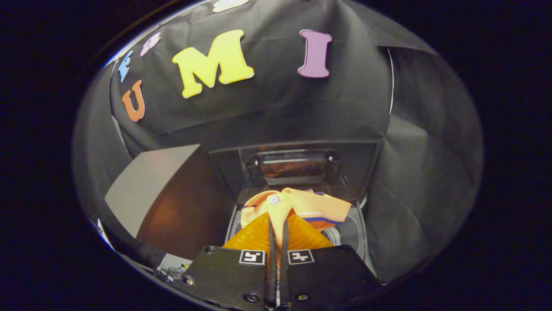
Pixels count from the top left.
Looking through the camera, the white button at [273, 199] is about 14.4cm away.
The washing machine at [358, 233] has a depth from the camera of 25.5cm.
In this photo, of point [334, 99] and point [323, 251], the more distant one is point [334, 99].
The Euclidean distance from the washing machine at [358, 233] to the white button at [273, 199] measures 28.5cm.
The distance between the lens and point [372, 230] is 63.6cm.
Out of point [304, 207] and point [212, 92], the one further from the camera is point [212, 92].
